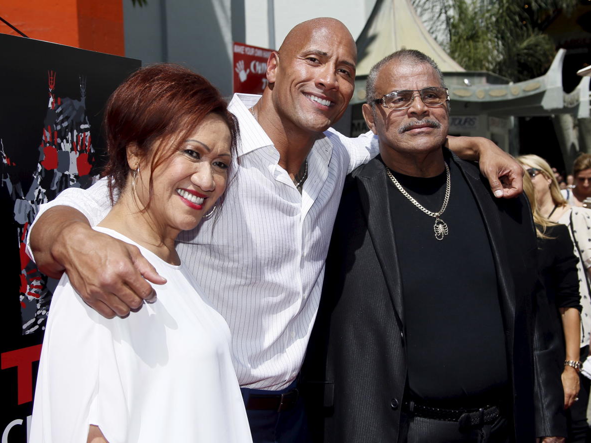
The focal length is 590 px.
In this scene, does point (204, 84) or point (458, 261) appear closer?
point (204, 84)

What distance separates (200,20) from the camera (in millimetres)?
9240

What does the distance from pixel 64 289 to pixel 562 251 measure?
121 inches

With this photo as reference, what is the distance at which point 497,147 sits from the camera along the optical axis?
2.69m

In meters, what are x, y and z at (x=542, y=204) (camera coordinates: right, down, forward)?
(1.82, -0.13, 4.32)

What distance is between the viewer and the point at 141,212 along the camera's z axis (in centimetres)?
157

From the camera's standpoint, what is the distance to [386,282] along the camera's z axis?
2.26 meters

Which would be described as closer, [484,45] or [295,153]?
[295,153]

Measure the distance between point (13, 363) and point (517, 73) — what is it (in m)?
13.3

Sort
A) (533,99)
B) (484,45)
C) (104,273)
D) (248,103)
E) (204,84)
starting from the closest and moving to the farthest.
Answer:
(104,273)
(204,84)
(248,103)
(533,99)
(484,45)

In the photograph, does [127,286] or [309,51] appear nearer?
[127,286]

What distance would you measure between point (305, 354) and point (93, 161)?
118cm

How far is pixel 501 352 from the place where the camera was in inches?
91.6

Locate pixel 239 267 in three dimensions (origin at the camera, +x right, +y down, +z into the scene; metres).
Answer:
(-0.20, 0.16, 2.09)

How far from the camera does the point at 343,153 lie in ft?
8.75

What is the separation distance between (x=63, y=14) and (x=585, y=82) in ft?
32.4

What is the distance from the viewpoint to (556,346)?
2.67 meters

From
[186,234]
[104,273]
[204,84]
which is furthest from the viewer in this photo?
[186,234]

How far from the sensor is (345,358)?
2.31 meters

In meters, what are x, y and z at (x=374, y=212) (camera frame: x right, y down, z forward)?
(0.32, -0.04, 2.40)

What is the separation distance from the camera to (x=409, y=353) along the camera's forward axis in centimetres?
228

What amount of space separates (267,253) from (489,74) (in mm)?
8303

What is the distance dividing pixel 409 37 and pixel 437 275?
26.6 feet
